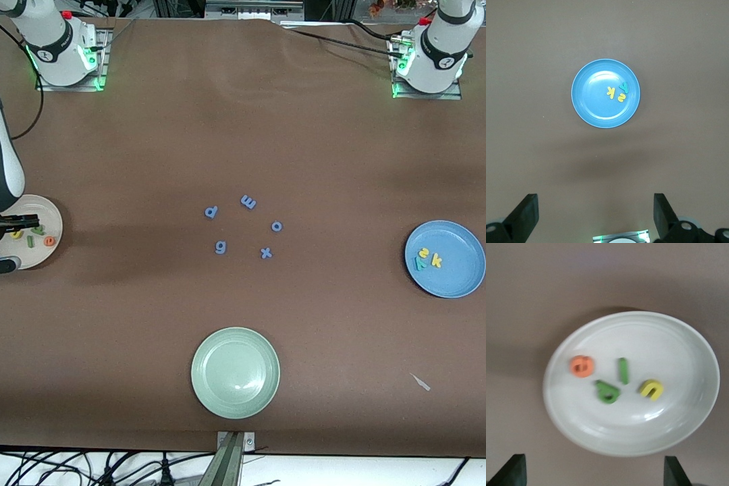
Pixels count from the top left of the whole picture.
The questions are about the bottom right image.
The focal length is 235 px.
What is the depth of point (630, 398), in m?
0.294
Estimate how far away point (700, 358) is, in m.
0.259
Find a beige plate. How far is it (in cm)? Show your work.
Position in the image: (696, 405)
Edges: (543, 384), (719, 384)
Span in pixels = 719 − 543 = 176 px
True span ≈ 19.9 cm
Depth = focal length × true span / span in pixels = 235 × 19.9 / 176 = 26.6 cm
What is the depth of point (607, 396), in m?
0.291
